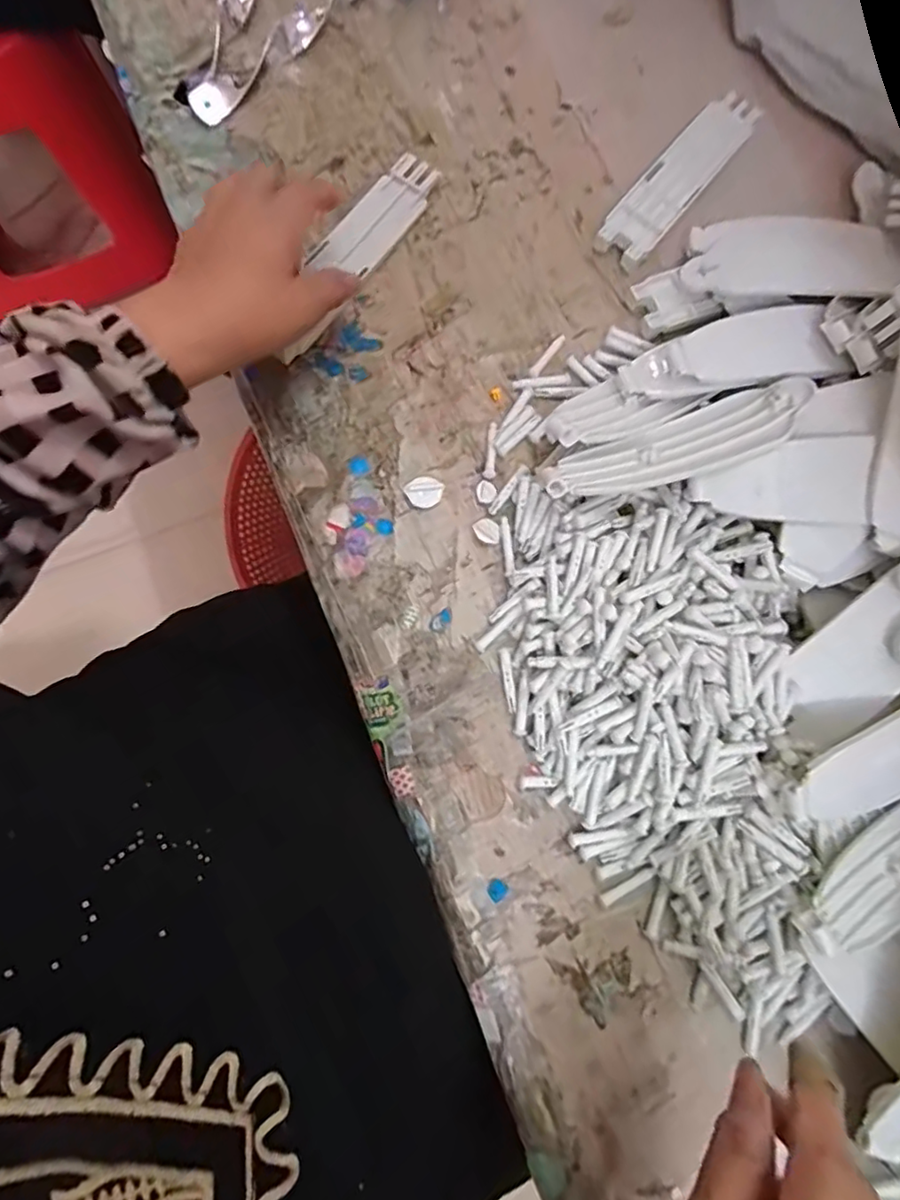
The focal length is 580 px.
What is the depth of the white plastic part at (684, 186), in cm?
42.3
